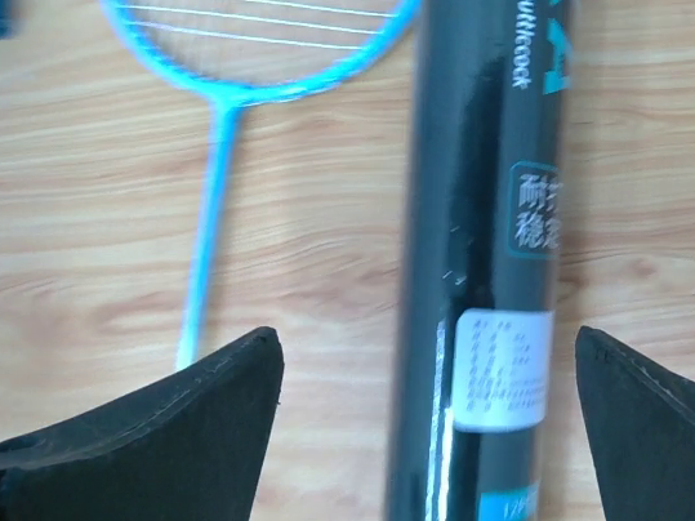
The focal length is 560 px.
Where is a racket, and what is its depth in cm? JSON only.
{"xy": [258, 34], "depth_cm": 28.2}
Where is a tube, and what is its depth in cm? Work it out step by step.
Pixel: (493, 56)
Endpoints: (403, 270), (554, 281)
Size in pixels = √((554 - 403)² + (281 - 270)²) = 151 px
True size ≈ 5.8 cm
Distance from the camera = focal length · true size / size in pixels = 560 · 5.8 / 151 = 21.5 cm
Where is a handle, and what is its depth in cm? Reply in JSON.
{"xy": [227, 111], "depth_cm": 27.7}
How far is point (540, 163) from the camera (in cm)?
20.5
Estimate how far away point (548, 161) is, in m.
0.207
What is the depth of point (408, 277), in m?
0.218
